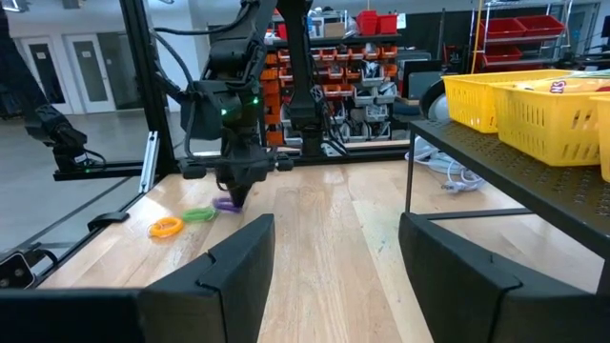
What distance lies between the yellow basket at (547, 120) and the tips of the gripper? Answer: 216 millimetres.
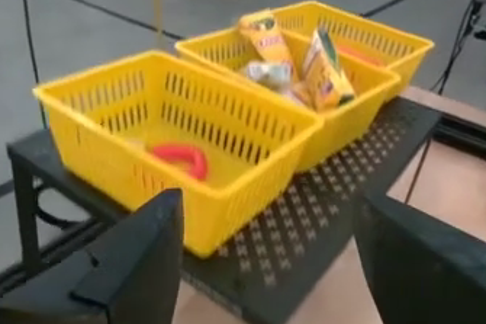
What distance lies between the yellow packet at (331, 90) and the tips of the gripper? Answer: 240 millimetres.
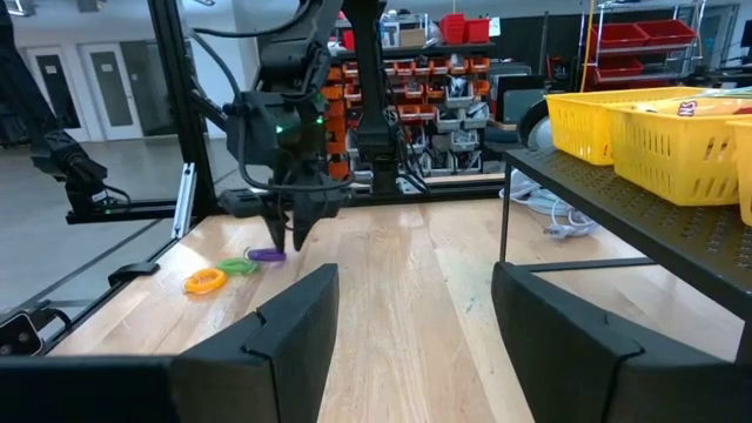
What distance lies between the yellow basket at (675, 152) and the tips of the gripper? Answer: 216 millimetres.
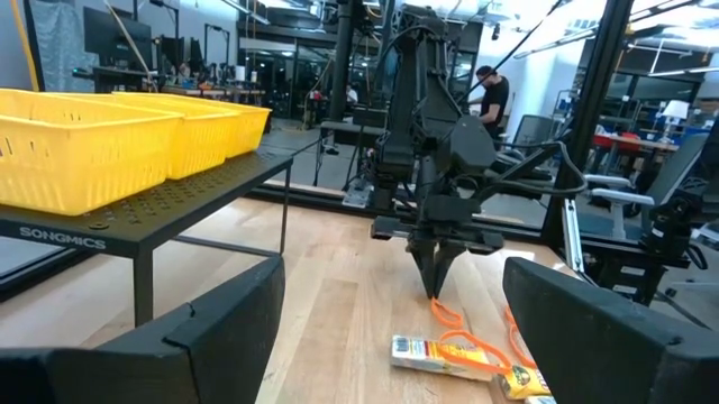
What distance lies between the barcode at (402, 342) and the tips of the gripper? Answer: 279 millimetres.
